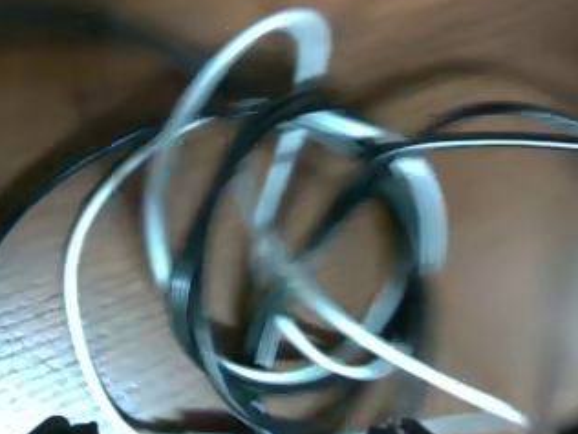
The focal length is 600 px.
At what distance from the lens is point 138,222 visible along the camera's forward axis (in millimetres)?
159

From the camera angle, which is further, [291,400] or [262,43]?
[291,400]

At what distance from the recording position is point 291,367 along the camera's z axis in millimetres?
191

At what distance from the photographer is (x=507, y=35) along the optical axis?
0.223 m

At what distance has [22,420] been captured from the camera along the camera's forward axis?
14.8 cm

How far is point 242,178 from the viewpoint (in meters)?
0.173

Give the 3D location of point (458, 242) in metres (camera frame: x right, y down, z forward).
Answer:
(0.061, 0.010, 0.224)

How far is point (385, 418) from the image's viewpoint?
0.712 ft

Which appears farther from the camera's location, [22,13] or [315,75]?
[315,75]

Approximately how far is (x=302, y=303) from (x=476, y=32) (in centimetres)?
11.2

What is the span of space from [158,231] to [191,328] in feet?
0.096

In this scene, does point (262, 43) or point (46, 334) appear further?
point (262, 43)

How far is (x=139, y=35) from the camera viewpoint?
15.3 cm

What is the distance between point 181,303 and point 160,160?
0.132 ft

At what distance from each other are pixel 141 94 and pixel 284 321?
0.079m

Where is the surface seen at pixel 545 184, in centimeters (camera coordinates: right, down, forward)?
(10.0, -1.3, 24.5)

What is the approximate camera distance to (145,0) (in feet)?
0.502
